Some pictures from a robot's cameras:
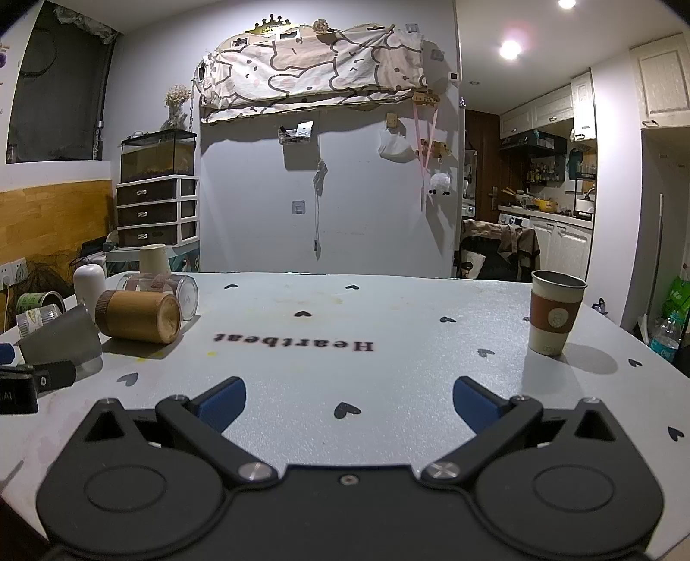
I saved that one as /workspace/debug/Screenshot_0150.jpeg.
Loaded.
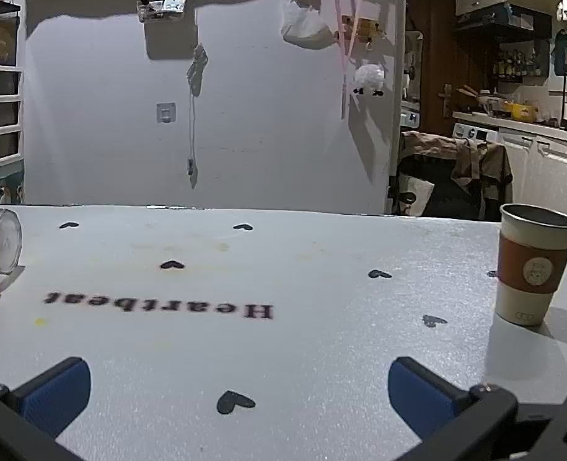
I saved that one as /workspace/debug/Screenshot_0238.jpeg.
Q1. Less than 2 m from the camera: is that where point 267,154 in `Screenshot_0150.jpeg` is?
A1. Yep

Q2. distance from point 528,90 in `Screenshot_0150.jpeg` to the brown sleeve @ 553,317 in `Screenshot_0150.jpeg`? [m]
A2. 2.72 m

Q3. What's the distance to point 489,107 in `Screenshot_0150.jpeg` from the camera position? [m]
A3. 2.71 m

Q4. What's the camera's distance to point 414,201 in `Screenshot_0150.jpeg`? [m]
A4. 1.27 m

